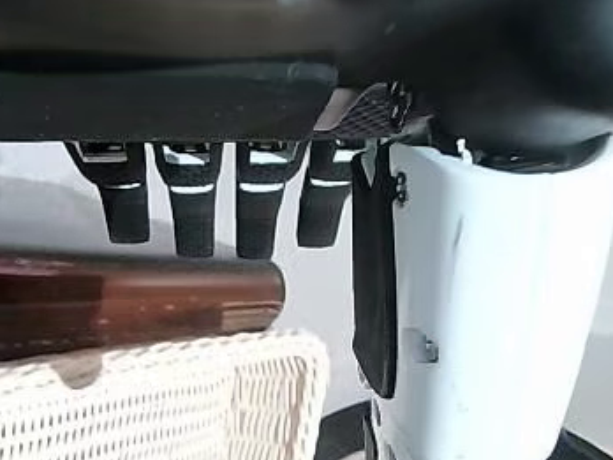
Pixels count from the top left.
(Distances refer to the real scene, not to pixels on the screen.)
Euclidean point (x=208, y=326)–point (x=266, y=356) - 6.6 centimeters
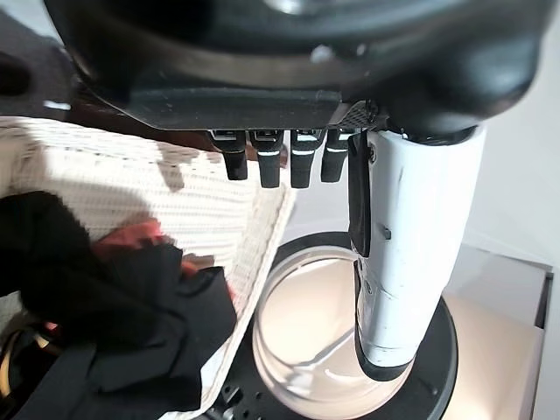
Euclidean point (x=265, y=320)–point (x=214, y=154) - 35.0 centimeters
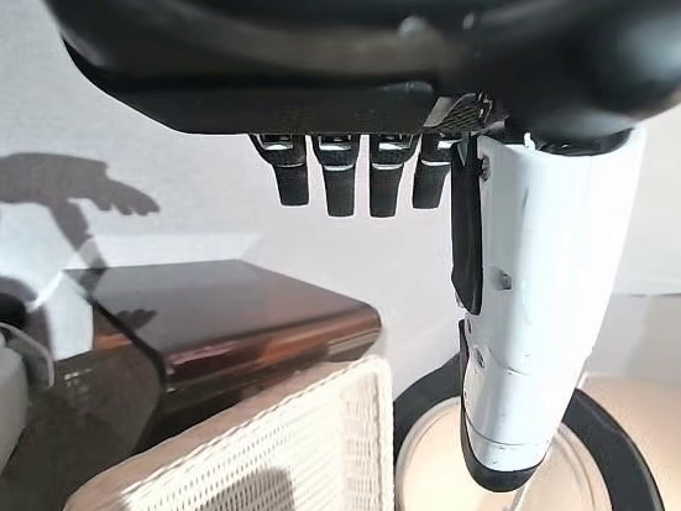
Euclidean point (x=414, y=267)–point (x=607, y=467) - 64.1 centimeters
